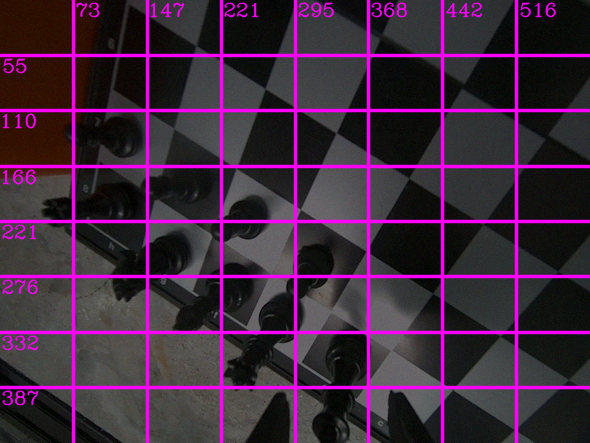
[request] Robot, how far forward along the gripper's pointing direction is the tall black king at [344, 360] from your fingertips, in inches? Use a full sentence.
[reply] The approach-axis offset between the TCP and the tall black king at [344, 360] is 1.0 inches.
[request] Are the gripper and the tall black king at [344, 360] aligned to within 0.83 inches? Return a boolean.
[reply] true
